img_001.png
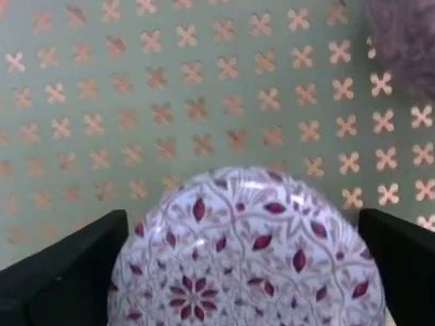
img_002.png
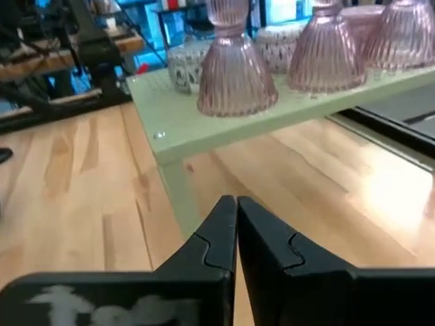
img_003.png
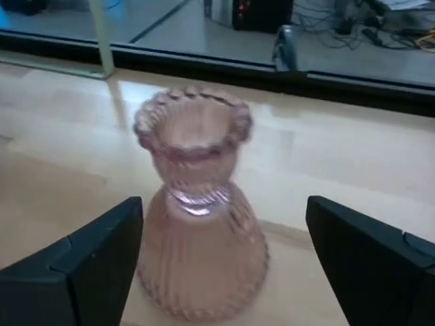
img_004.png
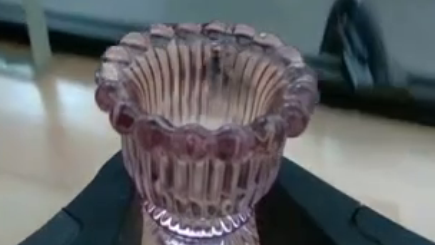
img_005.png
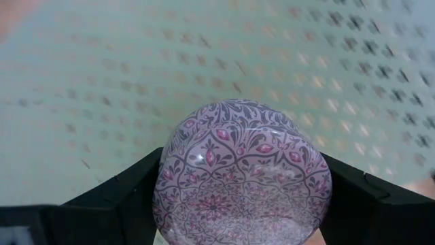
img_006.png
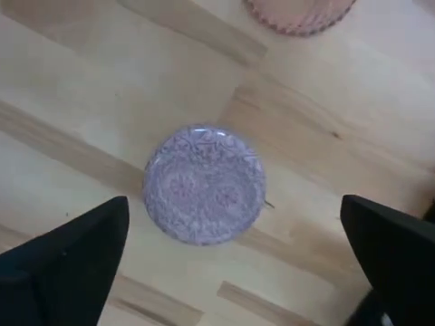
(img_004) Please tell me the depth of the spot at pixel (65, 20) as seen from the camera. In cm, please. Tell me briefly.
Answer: 26.9cm from the camera.
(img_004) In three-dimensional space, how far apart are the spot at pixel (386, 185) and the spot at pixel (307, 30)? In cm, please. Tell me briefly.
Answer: I get 173.1cm.
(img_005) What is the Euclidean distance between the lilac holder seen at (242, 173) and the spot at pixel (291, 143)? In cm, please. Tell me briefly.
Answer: The distance is about 1.9cm.
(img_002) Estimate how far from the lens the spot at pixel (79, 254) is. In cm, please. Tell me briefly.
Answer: Maybe 31.4cm.
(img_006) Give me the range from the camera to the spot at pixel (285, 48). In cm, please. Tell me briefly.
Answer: Depth: 17.0cm.
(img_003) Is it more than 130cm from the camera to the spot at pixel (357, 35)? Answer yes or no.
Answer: Yes
